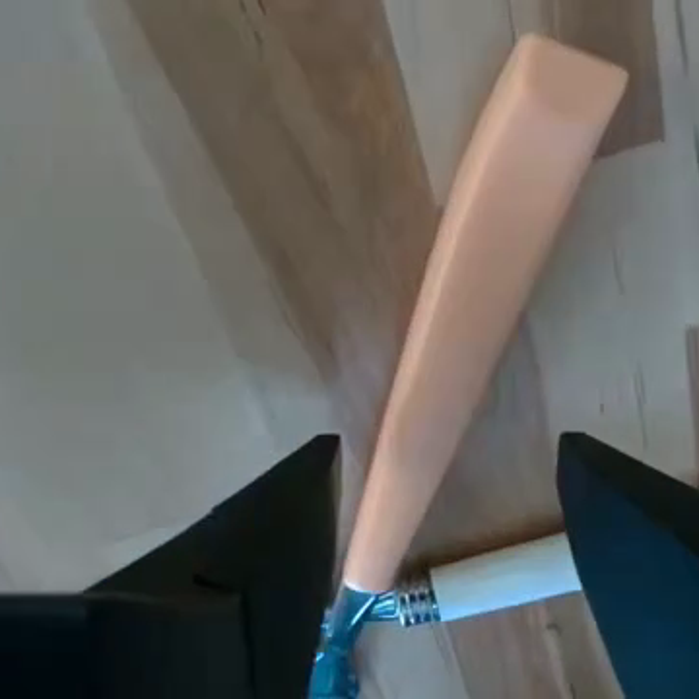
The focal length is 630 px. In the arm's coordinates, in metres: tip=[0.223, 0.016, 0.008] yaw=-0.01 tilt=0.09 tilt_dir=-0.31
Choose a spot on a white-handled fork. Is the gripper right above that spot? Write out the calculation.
White-handled fork: pixel (550, 567)
Going straight down, the gripper lands at: (443, 423)
Gap right in the picture ≈ 0.027 m
Gap up in the picture ≈ -0.043 m
Picture right, in the arm's axes = (cos(yaw), sin(yaw)) = (cos(-0.01), sin(-0.01)) = (1.000, -0.010)
Picture up, in the arm's axes = (-sin(yaw), cos(yaw)) = (0.010, 1.000)
Move = gap right × picture right + gap up × picture up = 0.027 × (1.000, -0.010) + (-0.043) × (0.010, 1.000) = (0.027, -0.043) m
Goal = tip + move = (0.223, 0.016) + (0.027, -0.043) = (0.250, -0.027) m
Length of the move = √(0.027² + (-0.043)²) = 0.051 m
Lined up (within 0.02 m)? 0.051 ≥ 0.02, so no
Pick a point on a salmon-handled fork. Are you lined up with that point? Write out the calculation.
Salmon-handled fork: pixel (472, 313)
Going straight down, the gripper lands at: (443, 423)
Gap right in the picture ≈ 0.005 m
Gap up in the picture ≈ 0.023 m
Picture right, in the arm's axes = (cos(yaw), sin(yaw)) = (cos(-0.01), sin(-0.01)) = (1.000, -0.010)
Picture up, in the arm's axes = (-sin(yaw), cos(yaw)) = (0.010, 1.000)
Move = gap right × picture right + gap up × picture up = 0.005 × (1.000, -0.010) + 0.023 × (0.010, 1.000) = (0.005, 0.023) m
Goal = tip + move = (0.223, 0.016) + (0.005, 0.023) = (0.228, 0.039) m
Length of the move = √(0.005² + 0.023²) = 0.024 m
Lined up (within 0.02 m)? 0.024 ≥ 0.02, so no
